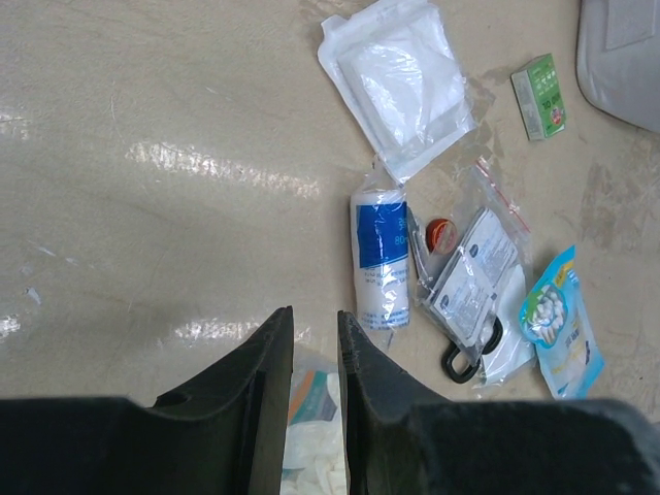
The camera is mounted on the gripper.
Looking at this photo, what's the depth of the surface at (138,396)? A rough figure will do.
Approximately 19 cm.
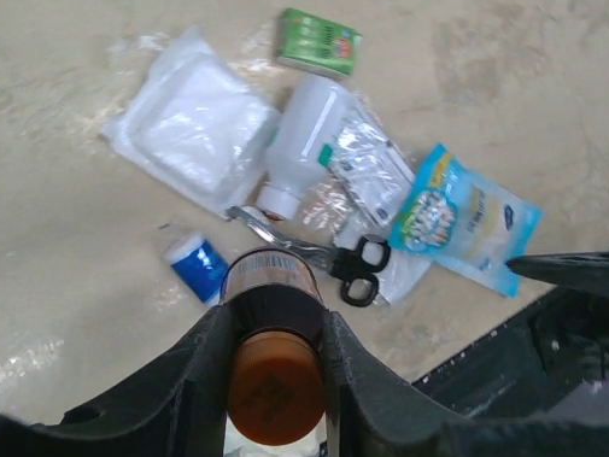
Looking at this photo, what's the depth of the surface at (252,209)? A rough figure will do.
Approximately 36 cm.
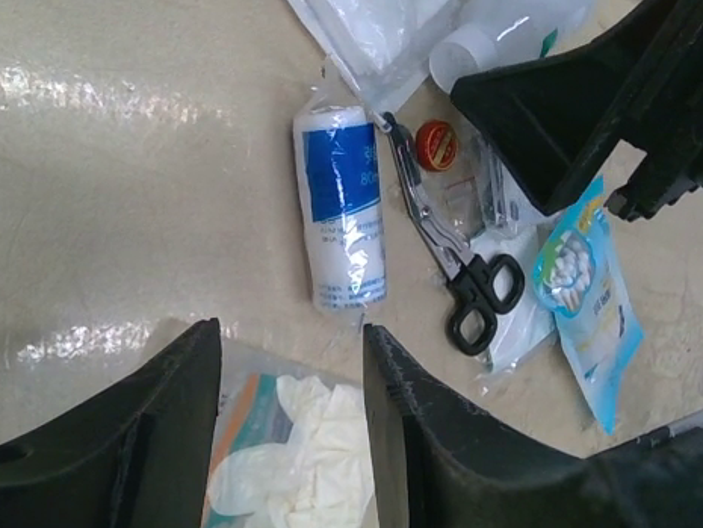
Looking at this photo, what's the depth of the surface at (628,91)? A rough figure will do.
Approximately 19 cm.
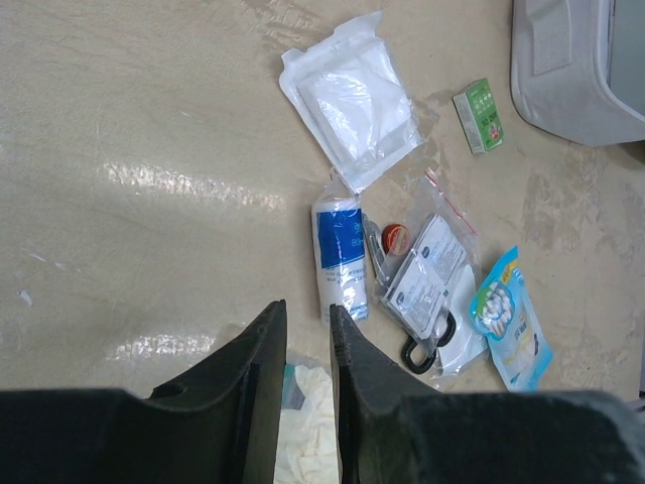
Looking at this photo, what's the depth of the surface at (613,119)? A rough figure will do.
Approximately 39 cm.
